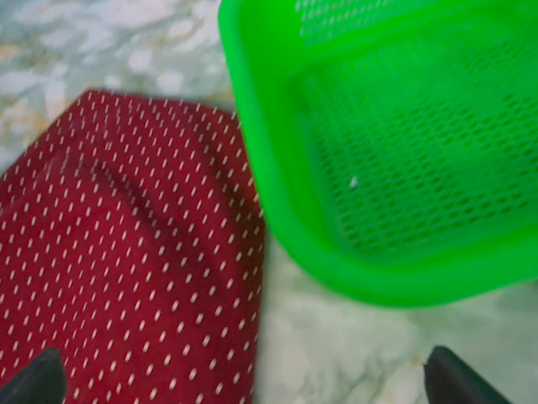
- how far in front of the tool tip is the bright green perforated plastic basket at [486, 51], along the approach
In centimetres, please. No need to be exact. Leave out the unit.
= 28
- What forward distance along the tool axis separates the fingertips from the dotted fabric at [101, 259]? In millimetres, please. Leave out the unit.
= 177
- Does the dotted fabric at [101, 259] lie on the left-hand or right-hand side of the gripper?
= left
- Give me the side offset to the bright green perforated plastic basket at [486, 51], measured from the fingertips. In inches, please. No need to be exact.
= 9 right
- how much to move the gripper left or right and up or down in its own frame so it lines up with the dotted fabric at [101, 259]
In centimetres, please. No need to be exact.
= 11 left / 12 down
